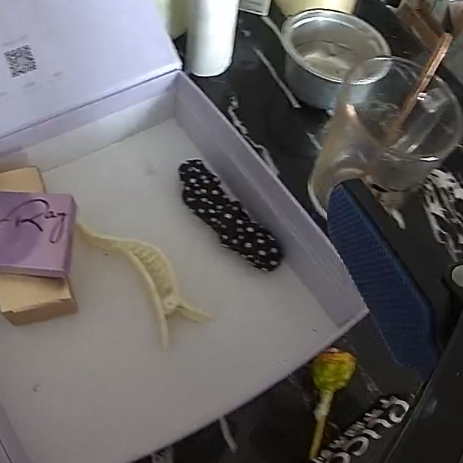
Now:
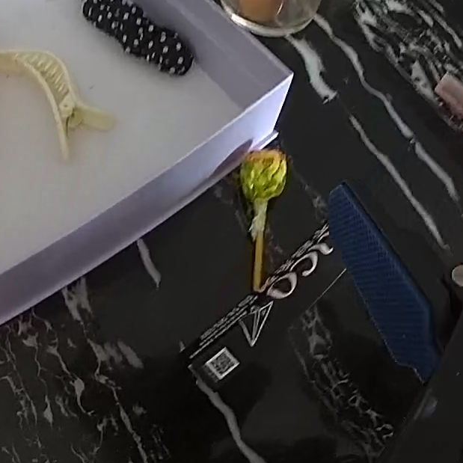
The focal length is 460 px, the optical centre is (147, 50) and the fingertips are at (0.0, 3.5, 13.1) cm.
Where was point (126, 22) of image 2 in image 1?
[226, 220]
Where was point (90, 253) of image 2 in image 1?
[184, 433]
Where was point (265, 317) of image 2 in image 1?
out of view
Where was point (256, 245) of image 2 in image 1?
[318, 424]
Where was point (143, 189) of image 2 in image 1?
[234, 387]
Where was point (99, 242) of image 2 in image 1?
[194, 428]
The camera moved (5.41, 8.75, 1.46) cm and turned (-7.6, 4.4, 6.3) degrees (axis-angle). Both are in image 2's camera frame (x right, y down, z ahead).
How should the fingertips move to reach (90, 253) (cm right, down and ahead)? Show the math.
In image 1: (184, 433)
Lens distortion: too large to triangulate
Depth by eye ≈ 20.3 cm
Right of the camera ≈ -2.7 cm
Down from the camera ≈ 9.7 cm
From the fingertips = (right, down, depth) − fingertips = (-2.7, 9.7, 20.3) − (0.0, 3.5, 13.1) = (-2.7, 6.2, 7.2) cm
Between the fingers? no
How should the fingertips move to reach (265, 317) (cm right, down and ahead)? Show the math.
In image 1: out of view, so can't triangulate
Depth by eye ≈ 17.3 cm
Right of the camera ≈ 5.2 cm
Down from the camera ≈ 11.7 cm
From the fingertips = (right, down, depth) − fingertips = (5.2, 11.7, 17.3) − (0.0, 3.5, 13.1) = (5.2, 8.2, 4.2) cm
Between the fingers? no
